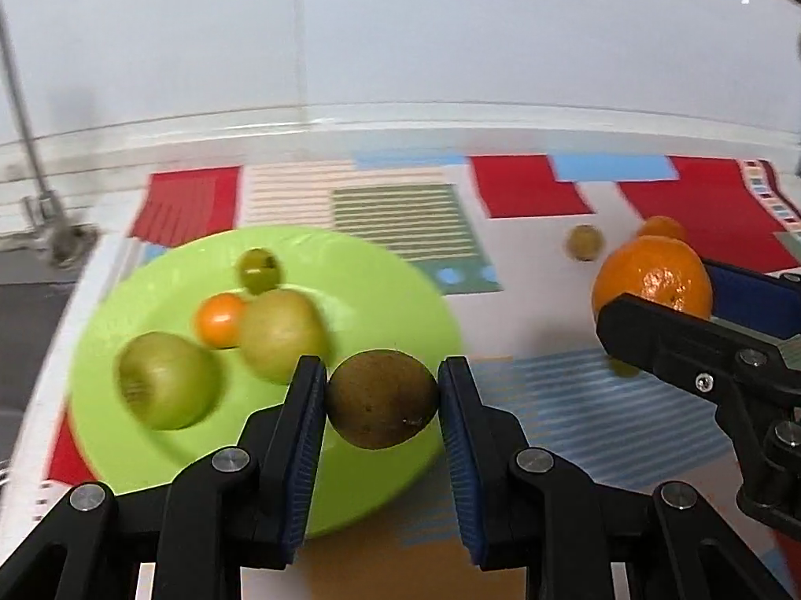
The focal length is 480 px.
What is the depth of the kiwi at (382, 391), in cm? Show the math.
True size ≈ 2.5 cm
Opposite edges: (382, 349), (382, 449)
Size in the image = 449 - 349 = 100 px
Distance = focal length * true size / size in the image = 480 * 2.5 / 100 = 12.0 cm
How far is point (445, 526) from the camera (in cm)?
19.4
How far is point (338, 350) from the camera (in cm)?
27.3
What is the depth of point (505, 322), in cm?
30.1
